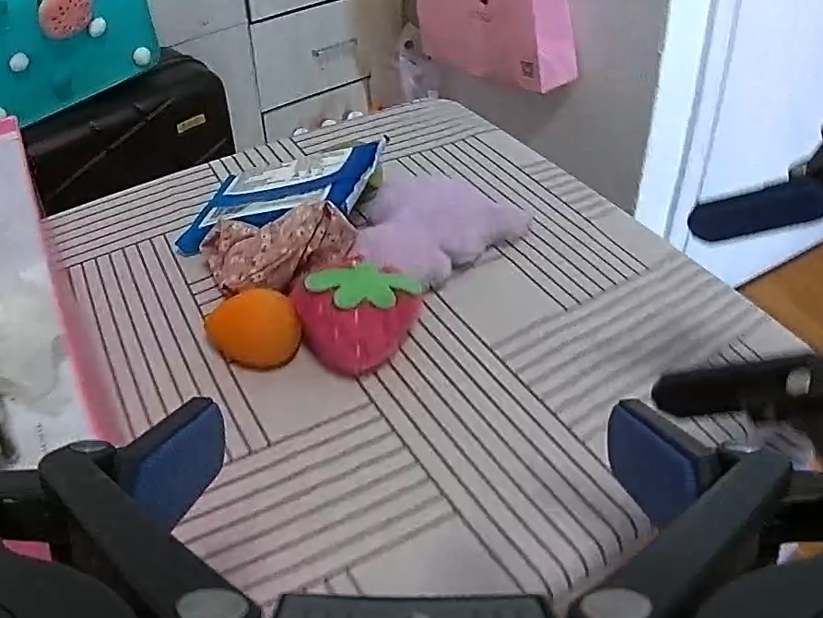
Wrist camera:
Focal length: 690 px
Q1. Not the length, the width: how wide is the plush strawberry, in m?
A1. approx. 0.063 meters

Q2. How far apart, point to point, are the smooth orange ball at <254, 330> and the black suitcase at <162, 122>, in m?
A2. approx. 0.692 meters

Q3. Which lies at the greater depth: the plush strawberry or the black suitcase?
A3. the black suitcase

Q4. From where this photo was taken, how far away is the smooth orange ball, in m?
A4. approx. 0.338 meters

